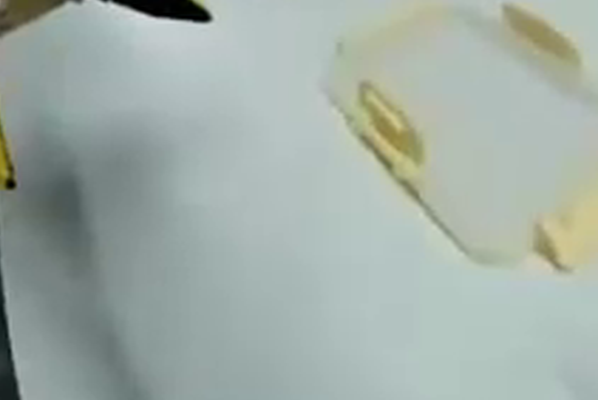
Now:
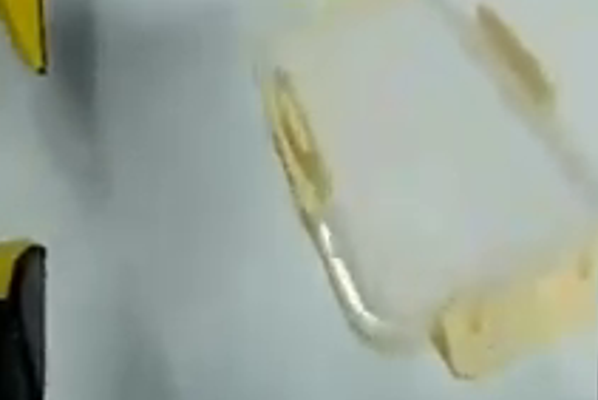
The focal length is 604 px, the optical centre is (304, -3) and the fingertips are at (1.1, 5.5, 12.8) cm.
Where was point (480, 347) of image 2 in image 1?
[576, 240]
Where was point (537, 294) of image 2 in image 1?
out of view
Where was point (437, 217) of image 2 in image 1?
[510, 164]
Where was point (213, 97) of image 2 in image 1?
[298, 123]
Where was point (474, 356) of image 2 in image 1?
[574, 247]
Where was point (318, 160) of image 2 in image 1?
[413, 135]
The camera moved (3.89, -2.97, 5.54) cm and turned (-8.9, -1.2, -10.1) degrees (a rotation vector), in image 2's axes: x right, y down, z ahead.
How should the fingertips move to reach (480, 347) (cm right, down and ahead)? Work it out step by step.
In image 1: (576, 240)
Lens distortion: large, but it mostly cancels out here
With the camera's turn undone = (576, 240) rotated by (8.9, 1.2, 10.1) degrees = (539, 181)
Shift in y = 181 − 347 = -166 px
Pixels from centre = 181 − (-3) = 184 px
Depth = (focal length × move down − pixels from centre × move ahead) ÷ shift = (604 × (-2.97) − 184 × 5.54) ÷ (-166) = (-1793.88 − 1019.36) ÷ (-166) = -2813.24 ÷ (-166) = 16.9 cm
Right of the camera ≈ 5.8 cm
Down from the camera ≈ 11.5 cm
From the fingertips = (right, down, depth) − fingertips = (5.8, 11.5, 16.9) − (1.1, 5.5, 12.8) = (4.7, 6.0, 4.1) cm
Between the fingers? no
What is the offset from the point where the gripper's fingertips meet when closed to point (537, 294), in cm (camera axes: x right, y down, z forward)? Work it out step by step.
In image 1: out of view, so can't triangulate
Estimated depth ≈ 16.8 cm
Right of the camera ≈ 7.5 cm
Down from the camera ≈ 9.6 cm
From the fingertips = (right, down, depth) − fingertips = (7.5, 9.6, 16.8) − (1.1, 5.5, 12.8) = (6.4, 4.1, 4.0) cm
Between the fingers? no
